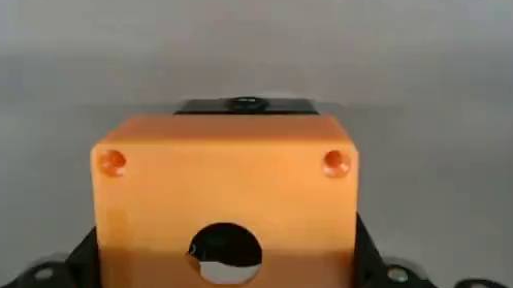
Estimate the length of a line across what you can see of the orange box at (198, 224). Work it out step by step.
Physical span ≈ 7.5 cm
Edge pixels: (96, 224), (354, 224)
Span in the image = 354 - 96 = 258 px
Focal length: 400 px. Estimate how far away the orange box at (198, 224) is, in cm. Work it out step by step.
Depth = focal length · physical span / span in the image = 400 · 7.5 / 258 = 11.6 cm
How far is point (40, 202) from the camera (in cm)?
22.8
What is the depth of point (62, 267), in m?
0.10
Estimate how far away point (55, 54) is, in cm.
21.4
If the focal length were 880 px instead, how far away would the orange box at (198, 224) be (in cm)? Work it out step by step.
Depth = focal length · physical span / span in the image = 880 · 7.5 / 258 = 25.6 cm
